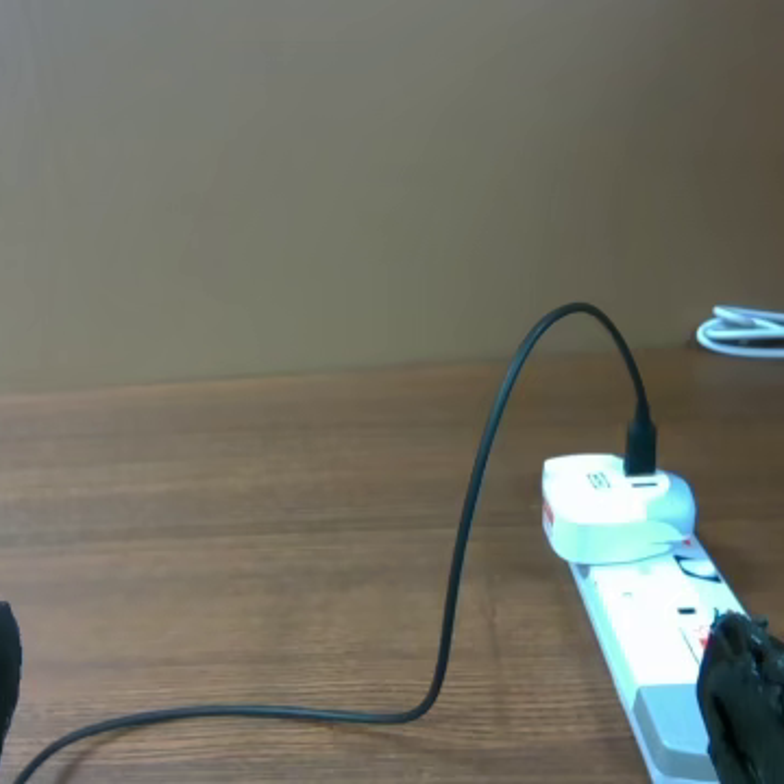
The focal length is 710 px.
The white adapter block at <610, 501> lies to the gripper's right.
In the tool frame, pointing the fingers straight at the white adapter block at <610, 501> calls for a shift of 116 mm right and 115 mm down.
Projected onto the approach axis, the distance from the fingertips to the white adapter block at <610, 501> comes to 210 mm.
